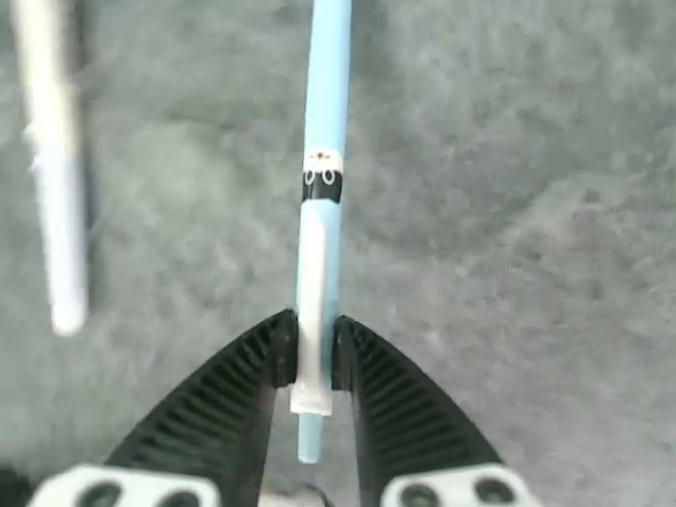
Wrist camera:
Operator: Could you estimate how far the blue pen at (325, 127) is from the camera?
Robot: 13.2 cm
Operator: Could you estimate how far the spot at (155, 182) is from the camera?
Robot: 17.8 cm
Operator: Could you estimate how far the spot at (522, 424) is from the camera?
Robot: 22.0 cm
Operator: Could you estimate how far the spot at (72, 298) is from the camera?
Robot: 19.3 cm
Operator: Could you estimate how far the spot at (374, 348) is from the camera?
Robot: 11.7 cm
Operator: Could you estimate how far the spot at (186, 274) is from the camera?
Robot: 19.2 cm
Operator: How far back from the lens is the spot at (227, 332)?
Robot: 20.2 cm
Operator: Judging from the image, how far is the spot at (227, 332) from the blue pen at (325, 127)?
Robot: 10.7 cm
